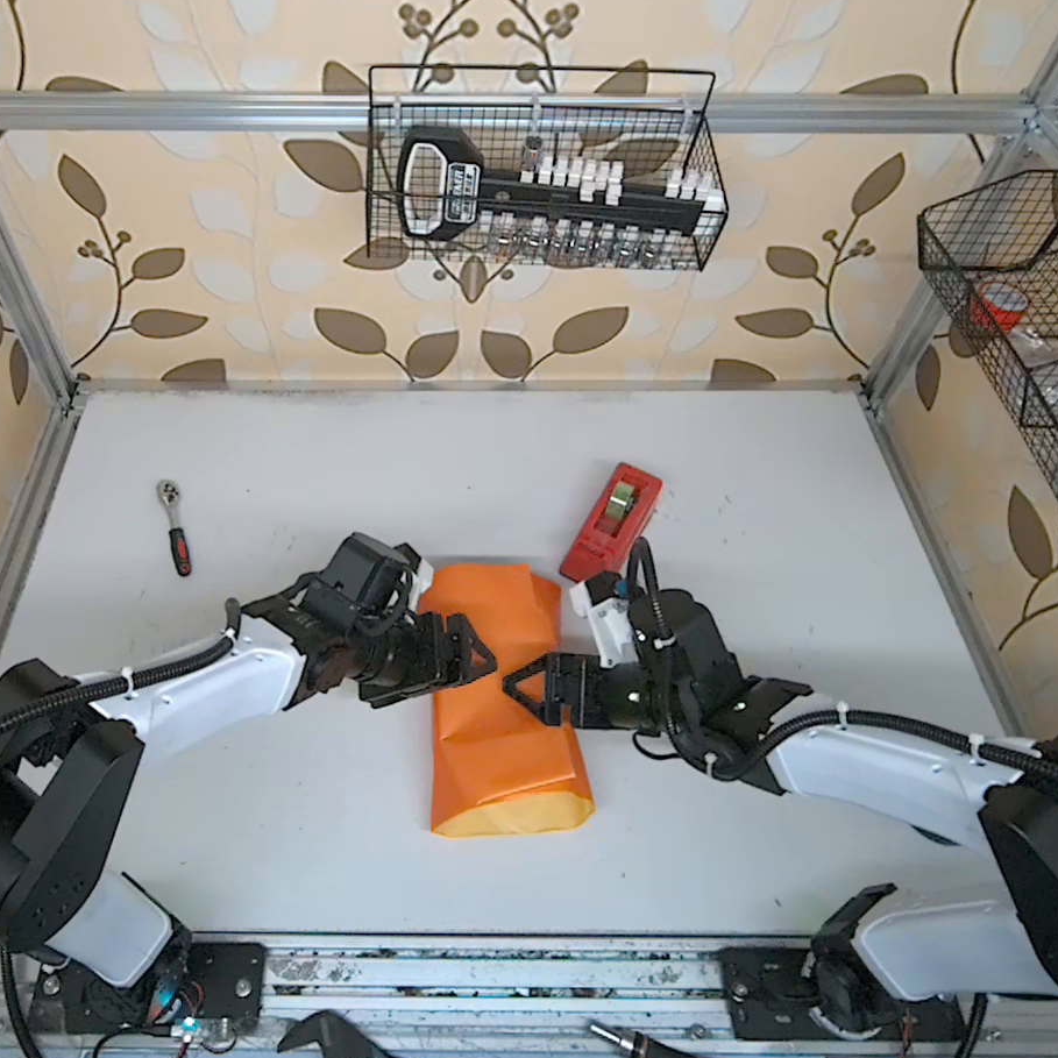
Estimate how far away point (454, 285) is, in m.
1.133
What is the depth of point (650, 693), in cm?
75.8
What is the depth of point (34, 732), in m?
0.492
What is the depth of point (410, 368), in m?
1.246
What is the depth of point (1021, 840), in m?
0.439
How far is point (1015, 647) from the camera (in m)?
0.994
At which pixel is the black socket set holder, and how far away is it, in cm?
(445, 191), 85.7 cm
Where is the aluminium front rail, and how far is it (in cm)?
(370, 1015), 74.3 cm
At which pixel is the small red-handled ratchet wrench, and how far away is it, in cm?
(168, 491), 109.7 cm
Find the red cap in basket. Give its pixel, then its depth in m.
(1000, 311), 0.819 m
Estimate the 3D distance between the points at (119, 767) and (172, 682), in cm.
8.6
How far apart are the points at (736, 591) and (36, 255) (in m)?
0.962
